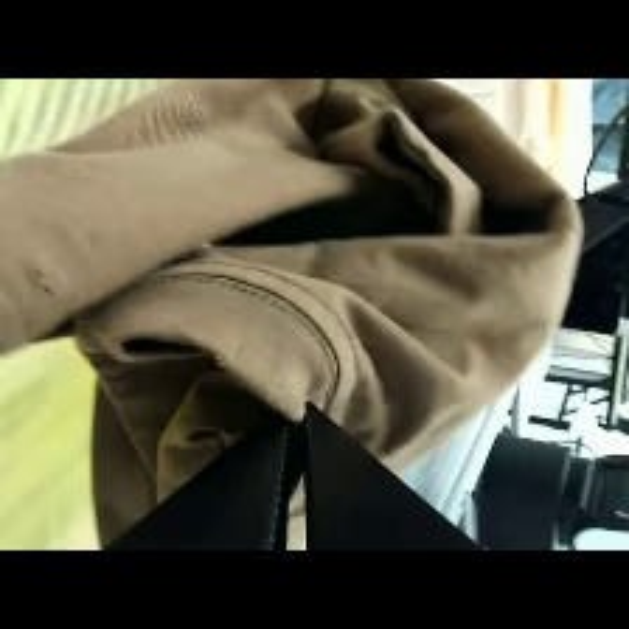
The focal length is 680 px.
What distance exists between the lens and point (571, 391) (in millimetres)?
3241

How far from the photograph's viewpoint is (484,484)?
63.1 centimetres

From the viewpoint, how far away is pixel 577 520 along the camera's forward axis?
595 mm

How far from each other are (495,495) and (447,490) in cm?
6.6

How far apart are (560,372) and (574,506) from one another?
2.908 metres

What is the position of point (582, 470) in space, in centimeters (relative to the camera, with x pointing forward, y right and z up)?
(61.1, 26.3, -13.2)

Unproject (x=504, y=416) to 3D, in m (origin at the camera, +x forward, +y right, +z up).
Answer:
(0.691, 0.216, -0.094)

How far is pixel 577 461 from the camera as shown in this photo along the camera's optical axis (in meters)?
0.620

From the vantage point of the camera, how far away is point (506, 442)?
2.130 feet

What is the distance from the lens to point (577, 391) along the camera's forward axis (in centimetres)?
323.2

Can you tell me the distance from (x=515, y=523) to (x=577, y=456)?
0.280 ft

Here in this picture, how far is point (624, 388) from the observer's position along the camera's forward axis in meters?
2.901

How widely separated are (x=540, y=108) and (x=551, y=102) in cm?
1.9

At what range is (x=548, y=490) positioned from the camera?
605 millimetres

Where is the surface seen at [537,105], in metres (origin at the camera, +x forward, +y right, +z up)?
(0.671, 0.244, 0.219)

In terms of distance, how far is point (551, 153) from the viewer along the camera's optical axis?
72.3 centimetres

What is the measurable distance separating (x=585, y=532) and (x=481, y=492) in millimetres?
93

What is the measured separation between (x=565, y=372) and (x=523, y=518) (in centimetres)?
290.5
